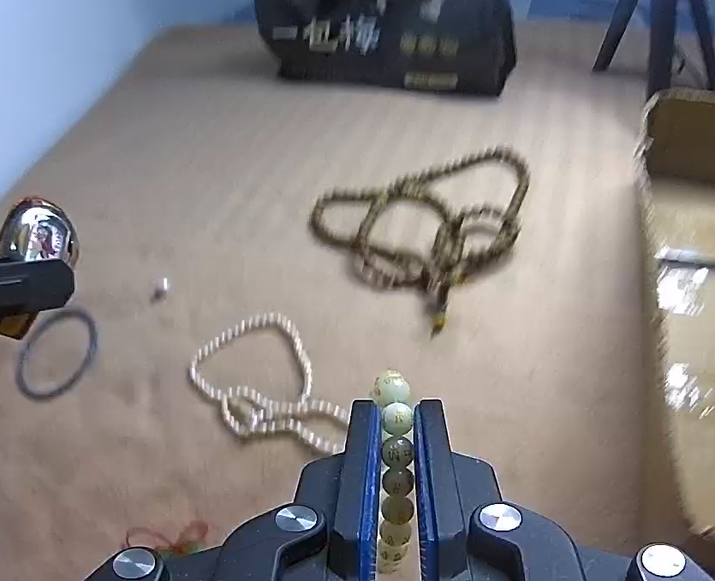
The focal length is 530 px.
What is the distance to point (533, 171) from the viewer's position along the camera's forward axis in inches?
13.18

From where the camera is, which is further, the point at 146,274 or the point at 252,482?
the point at 146,274

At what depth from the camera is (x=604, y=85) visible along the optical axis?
0.40m

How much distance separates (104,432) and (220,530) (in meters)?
0.10

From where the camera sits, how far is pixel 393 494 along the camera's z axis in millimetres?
114

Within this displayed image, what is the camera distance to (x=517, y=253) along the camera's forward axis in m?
0.29

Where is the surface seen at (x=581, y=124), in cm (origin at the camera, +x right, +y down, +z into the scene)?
(17.1, -12.8, 36.4)

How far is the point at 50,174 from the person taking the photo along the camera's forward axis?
1.548 ft

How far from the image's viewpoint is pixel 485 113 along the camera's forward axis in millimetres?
394

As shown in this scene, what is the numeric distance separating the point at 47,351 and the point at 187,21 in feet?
1.90

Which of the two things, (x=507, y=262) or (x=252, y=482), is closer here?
(x=252, y=482)

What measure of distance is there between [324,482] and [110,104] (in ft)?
1.97

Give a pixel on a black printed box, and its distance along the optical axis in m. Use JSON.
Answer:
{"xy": [390, 20], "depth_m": 0.403}

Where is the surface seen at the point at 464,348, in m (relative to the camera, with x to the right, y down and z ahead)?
(0.053, 0.029, 0.256)

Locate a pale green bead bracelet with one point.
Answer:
(395, 465)

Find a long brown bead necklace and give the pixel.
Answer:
(433, 225)

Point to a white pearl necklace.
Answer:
(271, 388)

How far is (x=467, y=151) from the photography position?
0.36 meters

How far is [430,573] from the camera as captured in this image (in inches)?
2.89

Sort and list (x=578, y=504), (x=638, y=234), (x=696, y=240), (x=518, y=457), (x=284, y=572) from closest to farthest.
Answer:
(x=284, y=572), (x=578, y=504), (x=518, y=457), (x=696, y=240), (x=638, y=234)

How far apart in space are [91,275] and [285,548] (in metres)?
0.34

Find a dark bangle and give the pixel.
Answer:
[56, 353]
